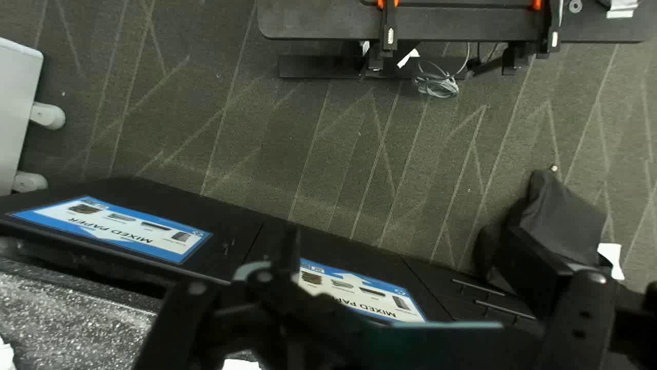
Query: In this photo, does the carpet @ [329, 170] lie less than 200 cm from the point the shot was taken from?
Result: yep
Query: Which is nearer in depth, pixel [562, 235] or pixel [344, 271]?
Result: pixel [344, 271]
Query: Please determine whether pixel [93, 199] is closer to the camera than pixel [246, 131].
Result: yep
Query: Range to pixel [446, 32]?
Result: 55.1 cm
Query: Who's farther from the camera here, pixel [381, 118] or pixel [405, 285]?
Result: pixel [381, 118]
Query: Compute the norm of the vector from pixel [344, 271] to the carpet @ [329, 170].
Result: 50.7 cm
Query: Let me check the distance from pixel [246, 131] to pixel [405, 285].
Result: 73.7 cm
